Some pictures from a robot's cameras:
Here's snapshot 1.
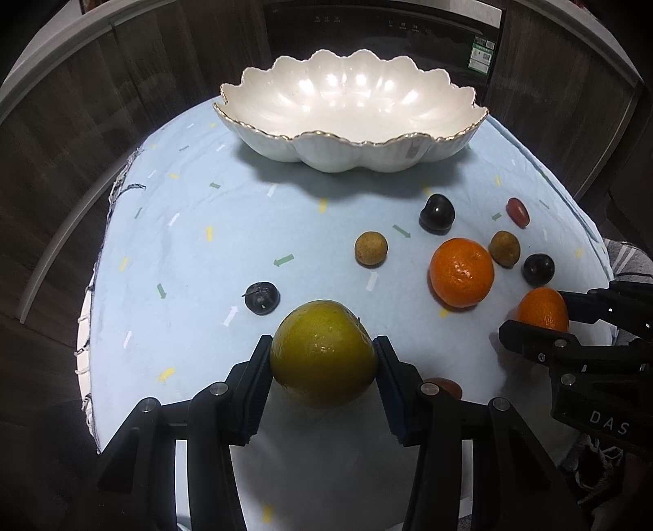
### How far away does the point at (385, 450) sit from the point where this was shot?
11.2 cm.

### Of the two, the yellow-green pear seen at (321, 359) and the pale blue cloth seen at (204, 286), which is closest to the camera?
The yellow-green pear.

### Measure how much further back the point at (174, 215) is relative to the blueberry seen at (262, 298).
5.1 cm.

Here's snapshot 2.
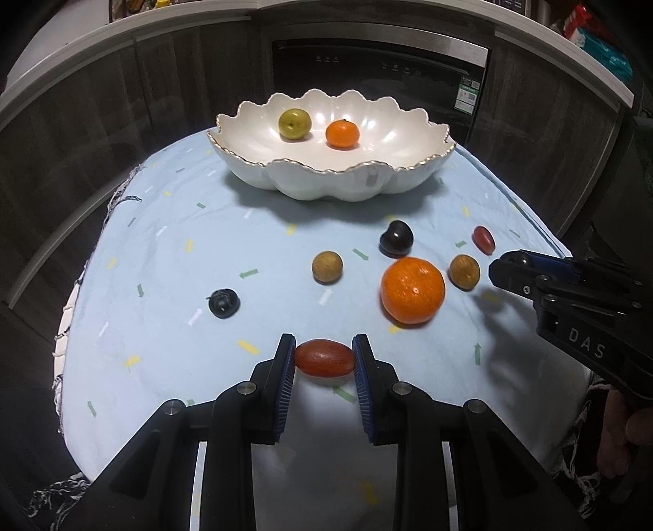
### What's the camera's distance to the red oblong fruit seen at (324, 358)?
10.7 cm.

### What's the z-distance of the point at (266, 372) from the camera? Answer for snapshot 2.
8.7 cm.

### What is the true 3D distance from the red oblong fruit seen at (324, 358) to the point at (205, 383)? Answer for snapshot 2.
8.4 cm.

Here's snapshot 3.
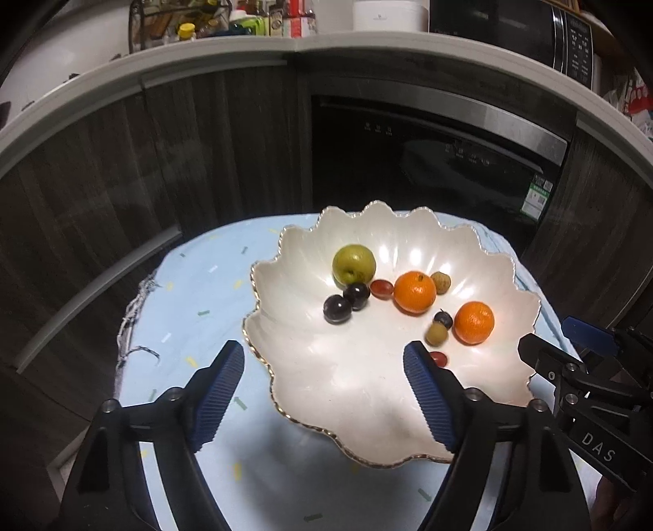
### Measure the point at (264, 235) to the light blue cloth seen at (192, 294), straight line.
14.0 cm.

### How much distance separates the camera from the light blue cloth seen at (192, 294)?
27.8 cm.

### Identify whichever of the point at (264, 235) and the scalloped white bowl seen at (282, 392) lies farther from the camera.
The point at (264, 235).

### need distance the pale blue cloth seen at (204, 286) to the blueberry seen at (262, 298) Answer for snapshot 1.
5.2 cm.

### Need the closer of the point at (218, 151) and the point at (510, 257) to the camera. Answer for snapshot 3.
The point at (510, 257).

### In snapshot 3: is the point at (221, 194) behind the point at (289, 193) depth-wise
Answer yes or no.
No.

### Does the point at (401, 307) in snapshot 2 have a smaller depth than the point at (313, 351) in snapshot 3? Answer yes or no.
Yes.

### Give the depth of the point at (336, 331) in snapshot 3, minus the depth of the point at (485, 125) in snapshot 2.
-14.1 cm.

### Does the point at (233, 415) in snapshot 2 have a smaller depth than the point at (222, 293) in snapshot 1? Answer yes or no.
Yes.

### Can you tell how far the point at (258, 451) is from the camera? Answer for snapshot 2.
11.1 cm.

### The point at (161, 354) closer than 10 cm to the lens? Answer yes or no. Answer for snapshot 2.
No.

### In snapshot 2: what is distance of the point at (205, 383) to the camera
13.4 cm.

